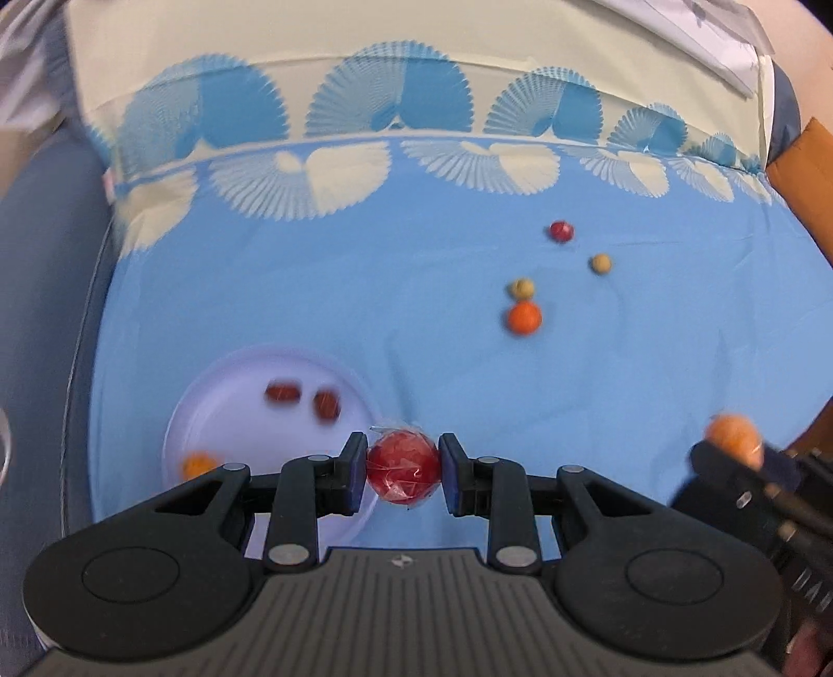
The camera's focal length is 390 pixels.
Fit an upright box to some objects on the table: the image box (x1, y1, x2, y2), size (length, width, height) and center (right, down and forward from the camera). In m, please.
small yellow-green fruit: [509, 278, 535, 302], [0.026, 0.023, 0.018], [0.119, -0.054, 0.434] m

